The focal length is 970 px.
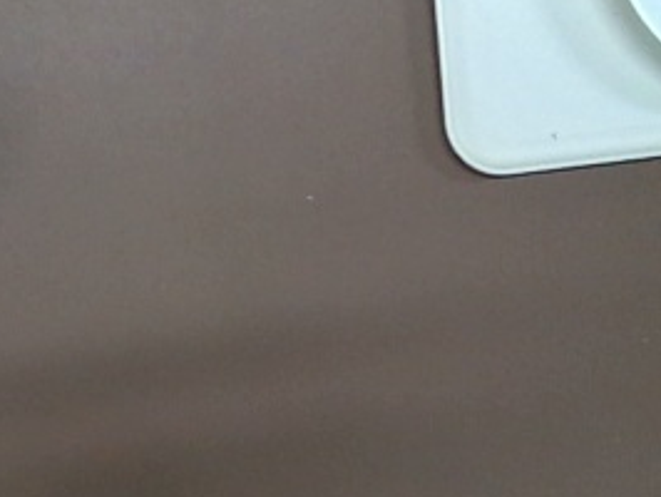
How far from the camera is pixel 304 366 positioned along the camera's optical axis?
0.59m

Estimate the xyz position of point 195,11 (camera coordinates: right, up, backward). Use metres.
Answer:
(-0.079, 0.137, -0.552)

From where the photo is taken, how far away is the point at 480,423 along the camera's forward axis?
2.012ft

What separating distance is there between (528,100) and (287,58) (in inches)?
5.69

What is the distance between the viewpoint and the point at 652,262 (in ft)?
2.04

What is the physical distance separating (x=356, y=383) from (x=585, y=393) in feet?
0.46

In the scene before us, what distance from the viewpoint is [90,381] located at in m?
0.57

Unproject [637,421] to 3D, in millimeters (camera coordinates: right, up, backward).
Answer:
(183, -106, -630)

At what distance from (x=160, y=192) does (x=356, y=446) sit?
0.20 m

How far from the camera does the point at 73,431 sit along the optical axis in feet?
1.86

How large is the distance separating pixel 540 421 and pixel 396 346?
0.10 meters

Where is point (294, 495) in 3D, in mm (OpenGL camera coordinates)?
(-23, -152, -597)

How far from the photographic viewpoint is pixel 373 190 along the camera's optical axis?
1.918ft

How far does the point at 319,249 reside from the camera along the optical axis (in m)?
0.58

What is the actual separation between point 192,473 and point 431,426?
14.8 centimetres

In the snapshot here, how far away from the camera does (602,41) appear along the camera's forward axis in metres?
0.60

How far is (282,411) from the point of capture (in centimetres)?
59.0

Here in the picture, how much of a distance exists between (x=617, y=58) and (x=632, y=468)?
0.25 m
